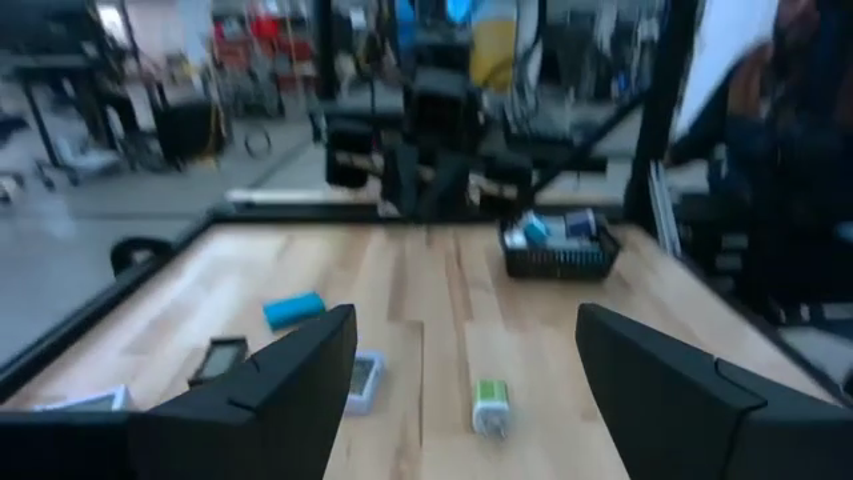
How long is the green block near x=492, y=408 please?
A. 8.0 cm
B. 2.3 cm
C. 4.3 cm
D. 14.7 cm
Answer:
C
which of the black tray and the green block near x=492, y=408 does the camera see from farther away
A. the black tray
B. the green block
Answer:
A
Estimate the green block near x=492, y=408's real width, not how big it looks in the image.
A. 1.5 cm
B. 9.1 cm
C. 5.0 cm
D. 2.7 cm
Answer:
D
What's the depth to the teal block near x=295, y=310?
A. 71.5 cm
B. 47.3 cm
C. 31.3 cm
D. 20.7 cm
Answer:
B
